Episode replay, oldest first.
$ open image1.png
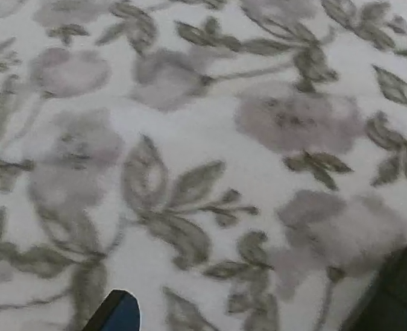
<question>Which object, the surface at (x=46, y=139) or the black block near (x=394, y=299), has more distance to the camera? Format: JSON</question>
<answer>{"result": "surface at (x=46, y=139)"}</answer>
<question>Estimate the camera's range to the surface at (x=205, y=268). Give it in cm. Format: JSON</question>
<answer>{"result_cm": 18.1}</answer>
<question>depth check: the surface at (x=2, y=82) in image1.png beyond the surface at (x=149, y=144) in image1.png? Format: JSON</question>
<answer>{"result": true}</answer>
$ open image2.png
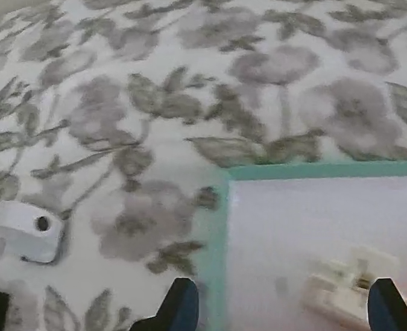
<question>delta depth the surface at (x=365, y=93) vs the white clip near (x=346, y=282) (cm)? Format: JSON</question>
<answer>{"result_cm": 10.2}</answer>
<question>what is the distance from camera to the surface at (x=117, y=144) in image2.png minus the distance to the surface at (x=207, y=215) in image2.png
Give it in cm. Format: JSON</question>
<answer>{"result_cm": 4.9}</answer>
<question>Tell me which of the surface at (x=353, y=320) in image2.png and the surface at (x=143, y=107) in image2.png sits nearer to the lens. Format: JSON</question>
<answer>{"result": "surface at (x=353, y=320) in image2.png"}</answer>
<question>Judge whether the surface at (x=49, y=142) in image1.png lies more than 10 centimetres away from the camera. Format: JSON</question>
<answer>{"result": true}</answer>
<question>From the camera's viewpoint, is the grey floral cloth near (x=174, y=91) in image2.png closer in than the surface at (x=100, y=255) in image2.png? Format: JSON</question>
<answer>{"result": false}</answer>
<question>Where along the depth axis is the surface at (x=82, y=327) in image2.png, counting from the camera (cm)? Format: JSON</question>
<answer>{"result_cm": 22.3}</answer>
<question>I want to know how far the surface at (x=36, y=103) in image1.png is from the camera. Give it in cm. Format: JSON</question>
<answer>{"result_cm": 23.7}</answer>
